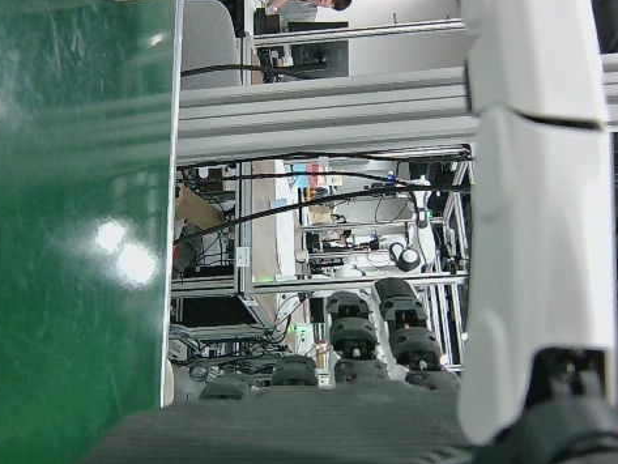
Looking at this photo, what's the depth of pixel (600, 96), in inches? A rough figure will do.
Depth: 3 in.
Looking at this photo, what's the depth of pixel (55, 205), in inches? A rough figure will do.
Depth: 8 in.
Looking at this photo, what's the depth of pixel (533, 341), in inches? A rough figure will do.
Depth: 3 in.
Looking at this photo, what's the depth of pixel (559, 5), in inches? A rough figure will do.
Depth: 3 in.
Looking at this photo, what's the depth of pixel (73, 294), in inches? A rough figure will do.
Depth: 9 in.
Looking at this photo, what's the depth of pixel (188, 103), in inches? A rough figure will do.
Depth: 21 in.
